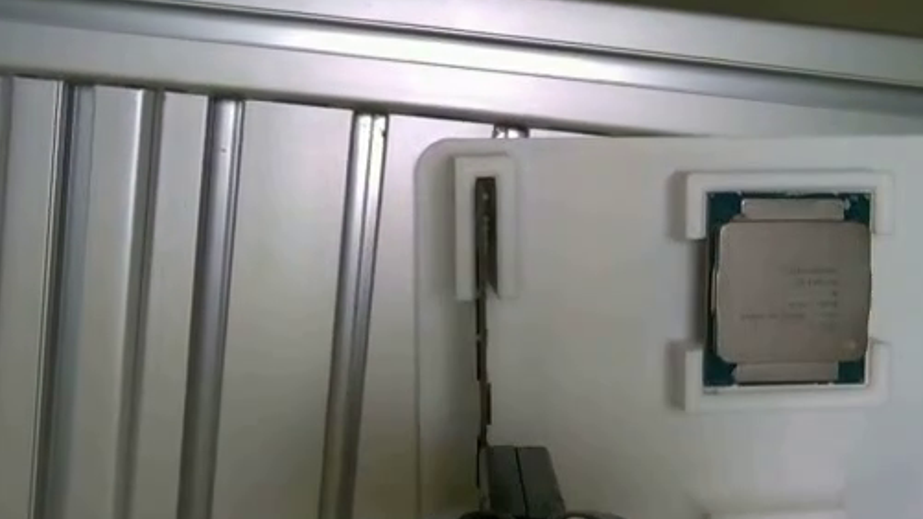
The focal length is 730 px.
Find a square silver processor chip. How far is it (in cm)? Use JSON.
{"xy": [793, 276], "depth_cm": 19.1}
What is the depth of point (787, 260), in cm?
19.0
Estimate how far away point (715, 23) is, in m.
0.207
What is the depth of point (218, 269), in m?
0.200
